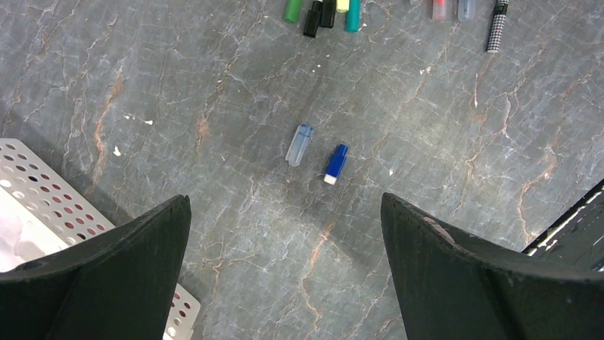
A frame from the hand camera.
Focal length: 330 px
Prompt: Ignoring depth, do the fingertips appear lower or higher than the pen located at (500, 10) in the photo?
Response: lower

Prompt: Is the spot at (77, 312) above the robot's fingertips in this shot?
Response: no

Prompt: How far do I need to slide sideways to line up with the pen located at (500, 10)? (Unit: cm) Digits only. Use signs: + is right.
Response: 21.2

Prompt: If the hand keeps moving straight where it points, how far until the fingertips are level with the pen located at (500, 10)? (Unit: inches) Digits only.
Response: 9.1

